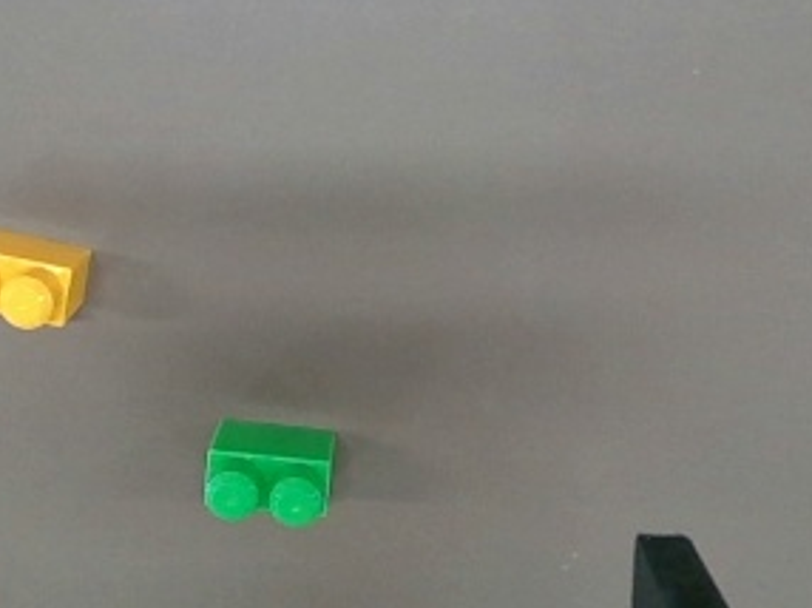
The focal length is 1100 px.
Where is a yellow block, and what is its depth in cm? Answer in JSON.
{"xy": [18, 274], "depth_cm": 53.2}
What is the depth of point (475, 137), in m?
0.563
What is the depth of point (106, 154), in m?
0.565
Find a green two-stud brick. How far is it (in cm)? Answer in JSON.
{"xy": [271, 470], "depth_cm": 54.9}
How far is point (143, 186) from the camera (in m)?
0.568
